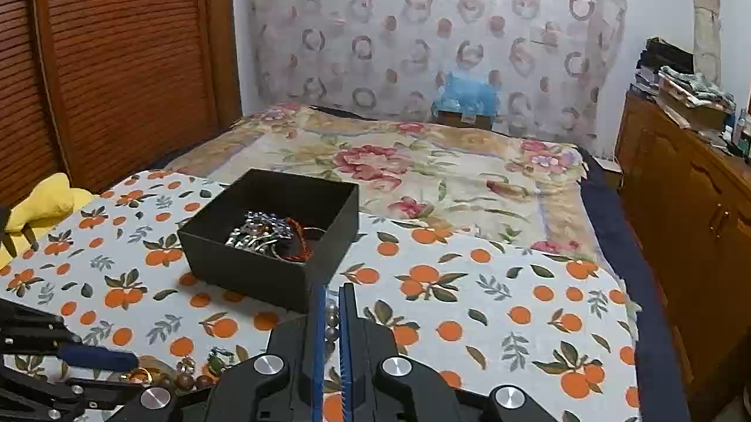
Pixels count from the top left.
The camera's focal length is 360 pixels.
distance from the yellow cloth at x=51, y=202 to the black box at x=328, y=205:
63.9 centimeters
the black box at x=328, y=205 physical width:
14.3 centimeters
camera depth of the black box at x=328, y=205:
37.3 centimeters
